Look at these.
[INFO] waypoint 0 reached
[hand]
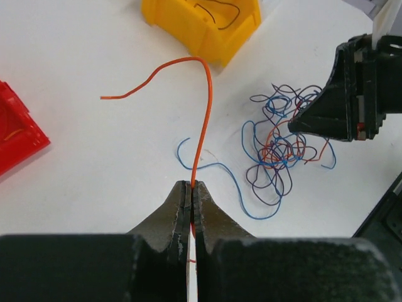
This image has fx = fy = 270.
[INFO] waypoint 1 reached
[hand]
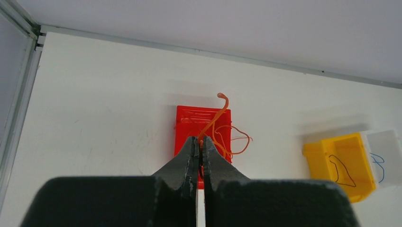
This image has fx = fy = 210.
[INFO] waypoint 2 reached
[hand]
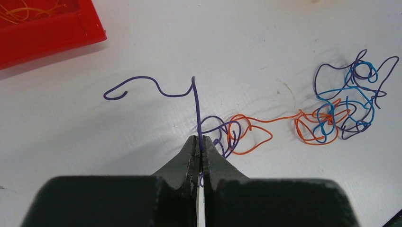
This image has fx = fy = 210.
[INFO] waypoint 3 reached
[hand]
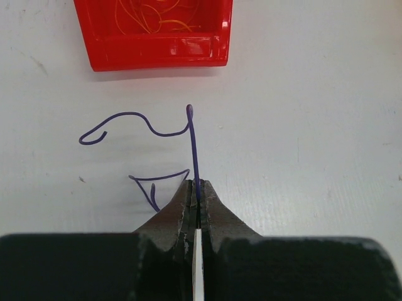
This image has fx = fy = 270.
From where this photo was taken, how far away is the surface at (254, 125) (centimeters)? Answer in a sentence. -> The camera is 26.4 cm from the surface at (254, 125).
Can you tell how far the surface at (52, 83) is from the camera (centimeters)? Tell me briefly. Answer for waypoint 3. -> Maybe 25.7 cm.
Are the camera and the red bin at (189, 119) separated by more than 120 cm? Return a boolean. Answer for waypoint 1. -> false
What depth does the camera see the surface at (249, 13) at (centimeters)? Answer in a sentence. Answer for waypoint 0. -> The surface at (249, 13) sits about 44.6 cm away.
